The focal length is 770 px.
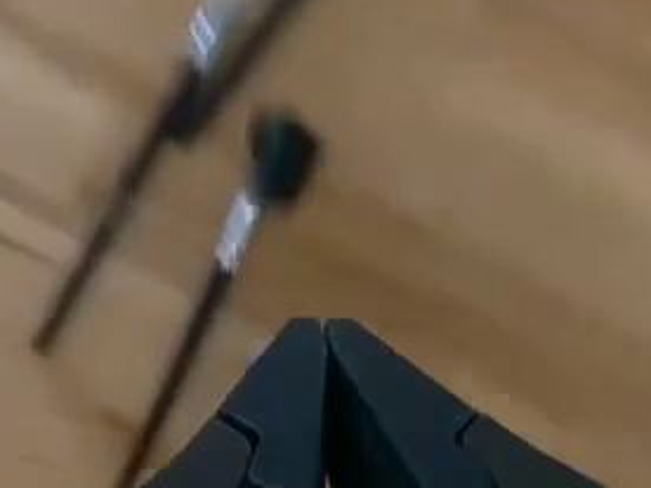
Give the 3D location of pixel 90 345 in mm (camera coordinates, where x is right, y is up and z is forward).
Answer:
(-74, -32, 239)

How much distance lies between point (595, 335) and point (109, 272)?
5.82 inches

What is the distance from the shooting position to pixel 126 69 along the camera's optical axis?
0.770 feet

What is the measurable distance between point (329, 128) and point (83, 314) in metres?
0.096

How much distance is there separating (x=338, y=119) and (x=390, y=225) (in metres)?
0.036

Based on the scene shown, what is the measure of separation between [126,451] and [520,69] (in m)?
0.168

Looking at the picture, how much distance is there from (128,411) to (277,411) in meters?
0.177

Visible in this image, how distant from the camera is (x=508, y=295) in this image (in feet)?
0.768

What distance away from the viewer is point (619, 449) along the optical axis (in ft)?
0.771

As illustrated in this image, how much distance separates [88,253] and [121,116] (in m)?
0.044

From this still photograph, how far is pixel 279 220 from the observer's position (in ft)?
0.771

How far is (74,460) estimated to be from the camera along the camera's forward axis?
0.240 metres

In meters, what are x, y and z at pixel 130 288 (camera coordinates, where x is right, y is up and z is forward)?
(-0.061, -0.014, 0.237)

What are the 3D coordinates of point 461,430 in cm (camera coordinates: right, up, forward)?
(1.3, -1.7, 7.4)

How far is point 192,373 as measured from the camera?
238mm

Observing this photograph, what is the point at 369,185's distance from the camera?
0.767 feet

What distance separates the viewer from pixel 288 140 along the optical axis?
0.234m

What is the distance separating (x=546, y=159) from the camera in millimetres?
232
